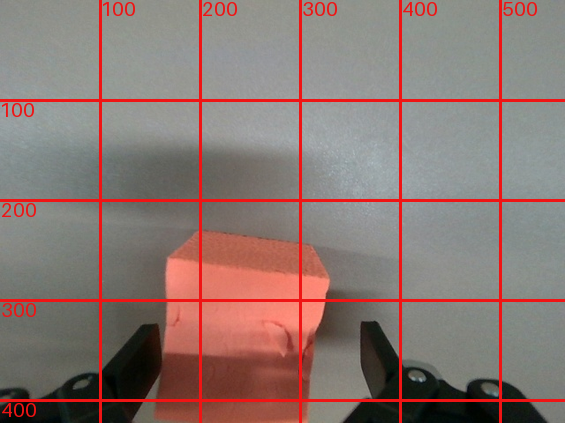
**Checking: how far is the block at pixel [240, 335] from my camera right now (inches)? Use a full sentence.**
The camera depth at the block at pixel [240, 335] is 5.0 inches.

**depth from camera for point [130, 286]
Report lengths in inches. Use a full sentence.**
The distance from the camera to point [130, 286] comes out to 6.6 inches.

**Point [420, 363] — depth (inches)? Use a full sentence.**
The estimated depth of point [420, 363] from the camera is 7.1 inches.

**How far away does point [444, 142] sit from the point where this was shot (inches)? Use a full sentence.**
Point [444, 142] has a depth from the camera of 6.6 inches.

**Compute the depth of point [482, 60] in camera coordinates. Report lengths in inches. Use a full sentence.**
Along the camera's viewing axis, point [482, 60] is 6.5 inches out.

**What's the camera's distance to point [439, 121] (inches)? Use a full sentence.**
The z-distance from the camera to point [439, 121] is 6.5 inches.

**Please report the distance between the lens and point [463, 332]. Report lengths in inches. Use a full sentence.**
Point [463, 332] has a depth from the camera of 7.0 inches.

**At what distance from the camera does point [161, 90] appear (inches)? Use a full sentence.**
The camera depth at point [161, 90] is 6.2 inches.

